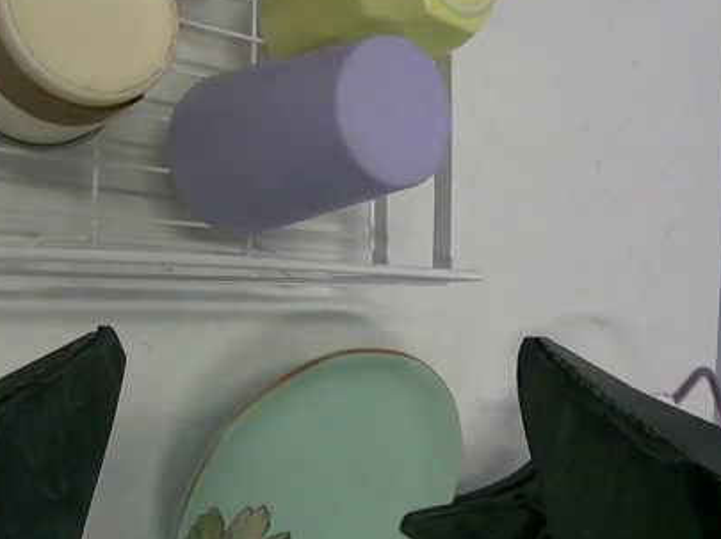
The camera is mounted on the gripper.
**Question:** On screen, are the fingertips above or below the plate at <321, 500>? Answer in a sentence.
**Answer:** In the image, the fingertips are above the plate at <321, 500>.

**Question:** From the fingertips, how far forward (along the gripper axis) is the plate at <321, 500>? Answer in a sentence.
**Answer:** To be level with the plate at <321, 500>, the gripper must still advance 0.082 metres.

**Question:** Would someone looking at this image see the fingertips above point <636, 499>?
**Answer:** Yes.

